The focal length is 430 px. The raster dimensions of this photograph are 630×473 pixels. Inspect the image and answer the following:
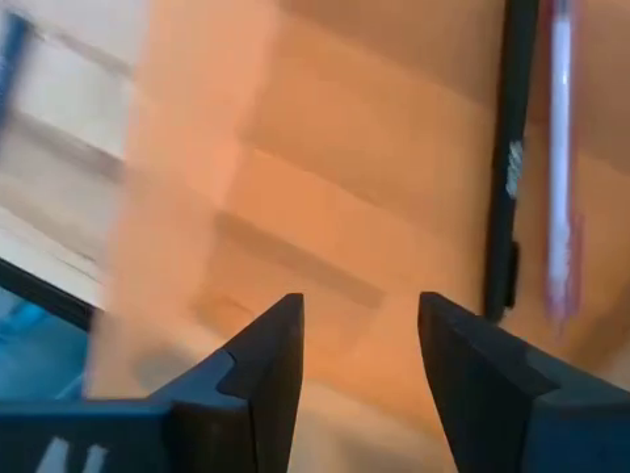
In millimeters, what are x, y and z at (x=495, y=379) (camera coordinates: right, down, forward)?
(29, 23, 67)

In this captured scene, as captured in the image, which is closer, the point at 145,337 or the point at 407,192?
the point at 407,192

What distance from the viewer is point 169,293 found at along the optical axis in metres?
0.228

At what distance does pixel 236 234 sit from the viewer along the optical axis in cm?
20.3

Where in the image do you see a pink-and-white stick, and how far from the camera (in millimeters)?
(561, 197), 155 millimeters

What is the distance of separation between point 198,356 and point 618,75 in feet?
0.757

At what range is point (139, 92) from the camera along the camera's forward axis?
0.187m

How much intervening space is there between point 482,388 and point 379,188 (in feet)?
0.375

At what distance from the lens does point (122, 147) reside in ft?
0.657

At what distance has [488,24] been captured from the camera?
14.3cm

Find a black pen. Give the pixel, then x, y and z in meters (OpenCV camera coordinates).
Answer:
[508, 171], at (0.070, -0.024, 0.153)

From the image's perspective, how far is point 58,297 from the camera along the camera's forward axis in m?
0.252

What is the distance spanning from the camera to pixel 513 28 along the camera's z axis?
13.6 cm

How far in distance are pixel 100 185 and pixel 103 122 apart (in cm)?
3.2

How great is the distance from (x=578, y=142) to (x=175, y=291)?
19.5 cm

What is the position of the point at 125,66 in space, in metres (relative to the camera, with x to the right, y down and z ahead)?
(-0.081, -0.073, 0.184)

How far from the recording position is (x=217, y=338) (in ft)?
0.762

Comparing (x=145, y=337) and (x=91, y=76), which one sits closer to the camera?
(x=91, y=76)

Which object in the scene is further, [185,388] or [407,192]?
[407,192]
